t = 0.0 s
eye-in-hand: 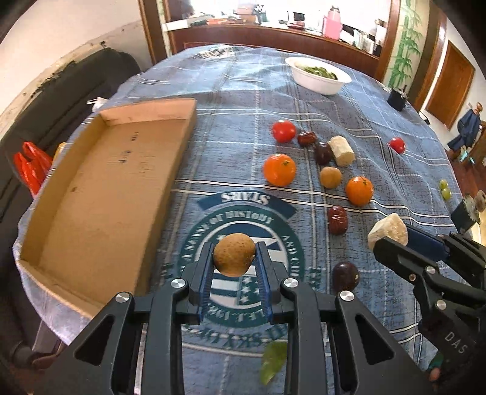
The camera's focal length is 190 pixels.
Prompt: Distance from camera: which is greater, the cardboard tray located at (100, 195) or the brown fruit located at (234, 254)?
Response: The cardboard tray

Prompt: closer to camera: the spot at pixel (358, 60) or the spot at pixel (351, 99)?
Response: The spot at pixel (351, 99)

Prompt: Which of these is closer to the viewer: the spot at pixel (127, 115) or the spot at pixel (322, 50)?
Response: The spot at pixel (127, 115)

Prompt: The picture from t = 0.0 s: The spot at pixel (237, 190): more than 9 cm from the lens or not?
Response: Yep

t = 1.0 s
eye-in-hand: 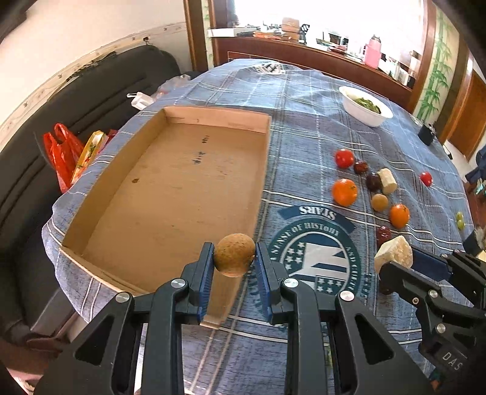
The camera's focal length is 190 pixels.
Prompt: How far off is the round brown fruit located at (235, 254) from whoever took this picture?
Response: Approximately 10.7 cm

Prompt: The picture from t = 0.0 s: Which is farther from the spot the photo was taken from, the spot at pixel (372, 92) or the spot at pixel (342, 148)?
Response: The spot at pixel (372, 92)

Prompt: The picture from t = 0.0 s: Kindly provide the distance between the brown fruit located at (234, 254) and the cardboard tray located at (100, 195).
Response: Approximately 20.3 cm

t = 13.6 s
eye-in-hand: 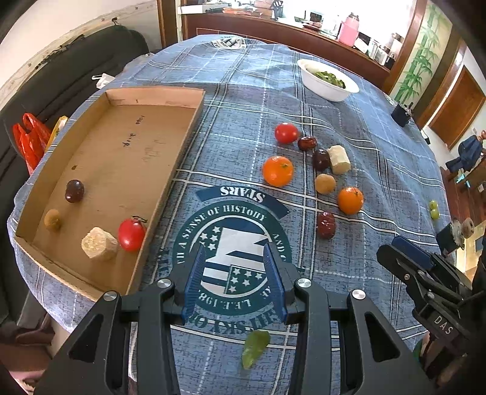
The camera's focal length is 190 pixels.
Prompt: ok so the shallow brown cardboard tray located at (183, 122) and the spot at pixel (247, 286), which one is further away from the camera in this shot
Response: The shallow brown cardboard tray located at (183, 122)

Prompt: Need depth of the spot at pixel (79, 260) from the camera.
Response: Approximately 15.1 cm

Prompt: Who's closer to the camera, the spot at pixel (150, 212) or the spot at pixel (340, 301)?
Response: The spot at pixel (340, 301)

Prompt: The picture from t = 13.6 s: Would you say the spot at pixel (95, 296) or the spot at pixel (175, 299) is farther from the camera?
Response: The spot at pixel (95, 296)

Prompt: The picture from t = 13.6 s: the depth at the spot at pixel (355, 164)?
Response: Approximately 23.6 cm

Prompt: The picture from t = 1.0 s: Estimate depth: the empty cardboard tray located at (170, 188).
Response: Approximately 23.8 cm

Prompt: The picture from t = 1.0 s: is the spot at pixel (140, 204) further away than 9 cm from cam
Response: Yep

